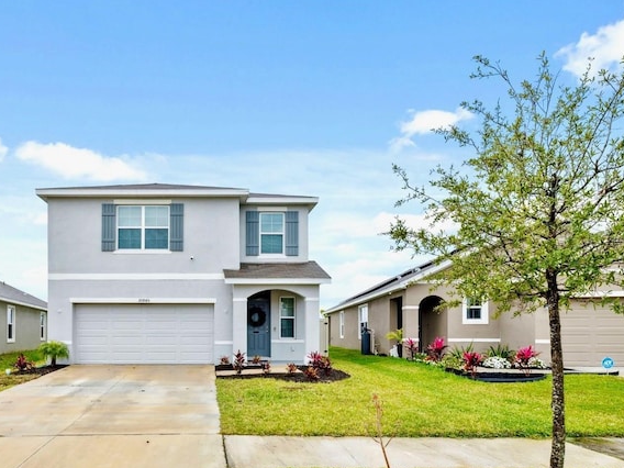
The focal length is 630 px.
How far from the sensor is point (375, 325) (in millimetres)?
28395

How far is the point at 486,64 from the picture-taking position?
751 cm

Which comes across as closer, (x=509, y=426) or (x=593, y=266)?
(x=593, y=266)

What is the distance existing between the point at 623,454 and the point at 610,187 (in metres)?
4.68

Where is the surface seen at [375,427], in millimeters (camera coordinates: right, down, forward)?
(1012, 3107, 10126)

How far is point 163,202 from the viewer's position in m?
20.8

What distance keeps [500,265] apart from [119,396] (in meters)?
10.00

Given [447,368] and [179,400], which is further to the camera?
[447,368]

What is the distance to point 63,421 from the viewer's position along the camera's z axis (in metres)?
10.9

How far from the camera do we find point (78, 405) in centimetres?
1248

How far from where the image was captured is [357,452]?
28.5 feet

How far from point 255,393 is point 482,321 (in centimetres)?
1086

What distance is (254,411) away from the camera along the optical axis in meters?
11.6

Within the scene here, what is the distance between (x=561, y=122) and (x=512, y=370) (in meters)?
13.1

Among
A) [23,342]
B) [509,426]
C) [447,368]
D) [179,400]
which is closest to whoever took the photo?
[509,426]

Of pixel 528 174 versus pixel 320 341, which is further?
pixel 320 341

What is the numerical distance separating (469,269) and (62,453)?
596cm

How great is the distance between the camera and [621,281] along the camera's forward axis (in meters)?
6.42

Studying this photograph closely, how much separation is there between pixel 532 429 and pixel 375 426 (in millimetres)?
2577

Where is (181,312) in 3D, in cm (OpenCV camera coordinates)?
(-431, 260, 2086)

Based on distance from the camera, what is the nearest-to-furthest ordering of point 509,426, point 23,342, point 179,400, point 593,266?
point 593,266, point 509,426, point 179,400, point 23,342

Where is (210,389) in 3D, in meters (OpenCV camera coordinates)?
(-2.40, 3.67, 14.88)

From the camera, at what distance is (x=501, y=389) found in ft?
49.7
